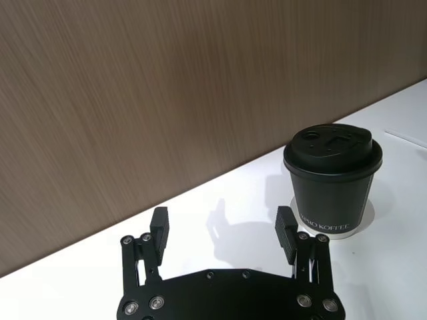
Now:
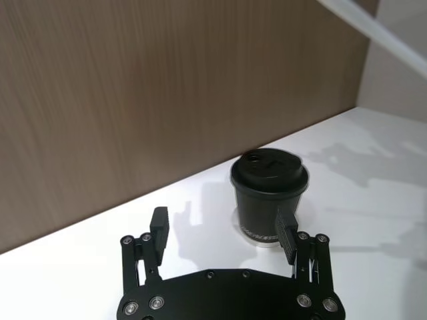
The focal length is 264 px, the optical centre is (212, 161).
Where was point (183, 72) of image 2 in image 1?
[226, 53]
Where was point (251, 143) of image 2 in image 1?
[310, 124]
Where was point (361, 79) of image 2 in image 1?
out of view
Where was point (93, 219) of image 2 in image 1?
[149, 212]
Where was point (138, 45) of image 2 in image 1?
[176, 30]
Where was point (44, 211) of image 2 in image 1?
[103, 205]
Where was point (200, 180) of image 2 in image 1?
[254, 168]
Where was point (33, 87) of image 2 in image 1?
[80, 86]
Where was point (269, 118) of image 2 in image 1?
[330, 94]
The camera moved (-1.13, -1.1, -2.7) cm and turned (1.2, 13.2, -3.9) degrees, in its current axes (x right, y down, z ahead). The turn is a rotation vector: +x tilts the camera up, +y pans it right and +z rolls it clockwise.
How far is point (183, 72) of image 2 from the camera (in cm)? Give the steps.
Same point in image 1: (226, 53)
Lens distortion: small
With the camera's turn undone = (226, 53) rotated by (-1.2, -13.2, 3.9) degrees = (172, 57)
Parallax in y = 57 - 72 = -15 px
Pixels from centre = 57 - 161 = -104 px
Depth = (focal length * move down - pixels from centre * move ahead) / parallax = (264 * (-1.1) - (-104) * (-2.7)) / (-15) = (-290.4 - 280.8) / (-15) = -571.2 / (-15) = 38.1 cm
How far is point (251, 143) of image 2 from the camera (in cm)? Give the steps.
Same point in image 1: (310, 124)
Lens distortion: small
With the camera's turn undone = (310, 124) rotated by (-1.2, -13.2, 3.9) degrees = (247, 136)
Parallax in y = 136 - 143 = -7 px, too small to triangulate
Depth ~ 55.2 cm
